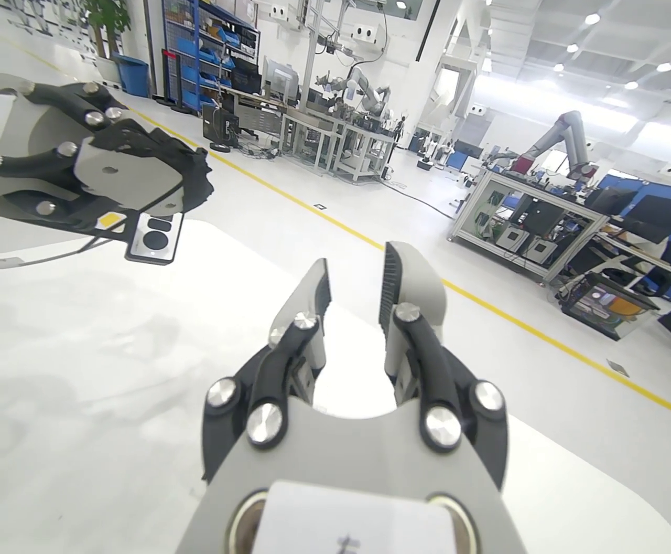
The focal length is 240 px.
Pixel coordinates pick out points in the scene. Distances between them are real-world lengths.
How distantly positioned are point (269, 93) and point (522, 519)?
476.0 centimetres

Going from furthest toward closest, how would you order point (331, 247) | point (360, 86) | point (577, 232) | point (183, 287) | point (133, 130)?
point (360, 86) → point (577, 232) → point (331, 247) → point (183, 287) → point (133, 130)

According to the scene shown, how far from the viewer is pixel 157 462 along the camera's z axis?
224 millimetres

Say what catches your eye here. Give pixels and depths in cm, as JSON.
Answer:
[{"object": "tabletop", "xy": [105, 341], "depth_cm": 29.4}]

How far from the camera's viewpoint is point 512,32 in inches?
182.60

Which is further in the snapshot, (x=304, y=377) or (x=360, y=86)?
(x=360, y=86)

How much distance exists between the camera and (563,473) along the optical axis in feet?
1.112

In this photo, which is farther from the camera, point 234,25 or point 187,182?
point 234,25

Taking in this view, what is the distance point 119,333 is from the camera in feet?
1.004

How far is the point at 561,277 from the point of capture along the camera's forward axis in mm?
2795

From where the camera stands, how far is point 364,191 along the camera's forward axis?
3689 millimetres

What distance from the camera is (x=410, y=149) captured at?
241.02 inches

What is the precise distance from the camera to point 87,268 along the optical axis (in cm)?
36.7

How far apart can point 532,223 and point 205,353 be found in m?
3.421

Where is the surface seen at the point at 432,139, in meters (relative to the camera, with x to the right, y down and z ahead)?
(1.928, -3.025, 5.873)

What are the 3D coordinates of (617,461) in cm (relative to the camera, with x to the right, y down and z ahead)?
(132.4, 102.4, 116.7)

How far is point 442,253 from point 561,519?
2.550m

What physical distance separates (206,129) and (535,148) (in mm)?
4298
